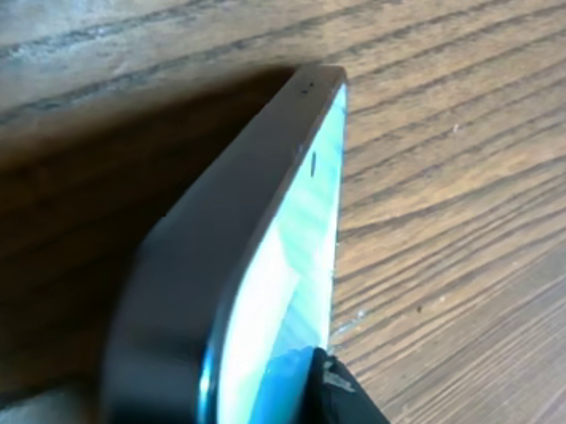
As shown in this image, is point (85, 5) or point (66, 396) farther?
point (66, 396)

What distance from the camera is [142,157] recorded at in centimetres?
8.2

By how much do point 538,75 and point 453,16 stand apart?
4.6 cm

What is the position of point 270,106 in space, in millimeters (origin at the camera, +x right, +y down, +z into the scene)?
(-2, -17, 80)

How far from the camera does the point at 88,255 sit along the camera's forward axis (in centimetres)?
8.3

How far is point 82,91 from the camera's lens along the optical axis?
0.237ft

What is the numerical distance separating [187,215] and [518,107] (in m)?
0.122

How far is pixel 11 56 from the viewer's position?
65 millimetres

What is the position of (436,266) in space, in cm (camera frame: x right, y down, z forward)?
(4.4, 1.6, 15.1)

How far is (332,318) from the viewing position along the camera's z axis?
12.9 cm

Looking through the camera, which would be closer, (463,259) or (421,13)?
(421,13)

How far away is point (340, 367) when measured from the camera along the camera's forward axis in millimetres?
87

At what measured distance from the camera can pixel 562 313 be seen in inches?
9.24

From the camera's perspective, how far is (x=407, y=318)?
15.2 centimetres

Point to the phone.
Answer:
[284,262]

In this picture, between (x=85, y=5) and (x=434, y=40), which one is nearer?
(x=85, y=5)

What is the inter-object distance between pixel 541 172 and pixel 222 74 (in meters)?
0.126
